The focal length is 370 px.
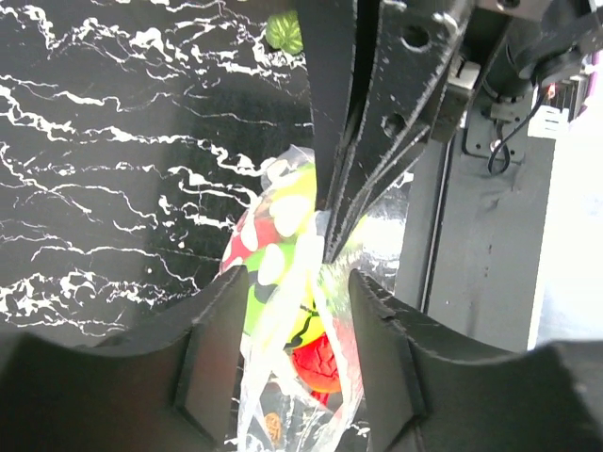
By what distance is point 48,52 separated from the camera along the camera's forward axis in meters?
0.45

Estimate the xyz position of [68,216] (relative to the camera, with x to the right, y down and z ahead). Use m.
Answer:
(-0.284, -0.016, 0.441)

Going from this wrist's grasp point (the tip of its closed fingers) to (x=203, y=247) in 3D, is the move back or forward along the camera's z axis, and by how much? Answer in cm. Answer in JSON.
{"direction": "forward", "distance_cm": 28.6}

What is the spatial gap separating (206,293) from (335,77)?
0.270ft

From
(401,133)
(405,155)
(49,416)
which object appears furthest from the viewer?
(405,155)

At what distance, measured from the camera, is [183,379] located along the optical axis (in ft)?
0.26

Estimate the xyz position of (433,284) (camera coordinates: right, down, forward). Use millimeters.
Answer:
(153, 65, 427)

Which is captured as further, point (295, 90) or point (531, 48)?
point (295, 90)

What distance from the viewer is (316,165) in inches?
6.06

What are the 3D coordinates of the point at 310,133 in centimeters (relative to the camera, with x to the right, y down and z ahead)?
(0.9, -11.5, 44.0)

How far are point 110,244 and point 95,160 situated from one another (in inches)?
4.11

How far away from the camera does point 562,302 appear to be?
422 millimetres

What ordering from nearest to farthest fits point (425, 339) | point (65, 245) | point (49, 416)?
point (49, 416) → point (425, 339) → point (65, 245)

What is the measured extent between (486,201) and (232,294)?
1.273ft

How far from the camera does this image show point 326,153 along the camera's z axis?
0.486 feet

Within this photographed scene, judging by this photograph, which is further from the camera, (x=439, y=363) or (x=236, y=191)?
(x=236, y=191)

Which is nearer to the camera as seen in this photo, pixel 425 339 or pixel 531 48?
pixel 425 339

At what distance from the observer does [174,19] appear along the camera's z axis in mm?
452

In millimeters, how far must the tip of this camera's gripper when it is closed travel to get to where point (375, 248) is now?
295

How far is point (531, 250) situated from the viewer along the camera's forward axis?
42.4cm

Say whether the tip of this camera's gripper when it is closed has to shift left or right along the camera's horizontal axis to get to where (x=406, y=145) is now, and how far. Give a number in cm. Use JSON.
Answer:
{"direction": "right", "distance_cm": 4.9}

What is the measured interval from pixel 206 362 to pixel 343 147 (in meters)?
0.09

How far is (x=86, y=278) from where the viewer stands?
0.44m

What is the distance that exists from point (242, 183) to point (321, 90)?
318 millimetres

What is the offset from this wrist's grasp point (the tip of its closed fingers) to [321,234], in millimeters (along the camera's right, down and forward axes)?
(11, -17, 24)

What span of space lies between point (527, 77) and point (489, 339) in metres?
0.28

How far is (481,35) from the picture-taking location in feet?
0.43
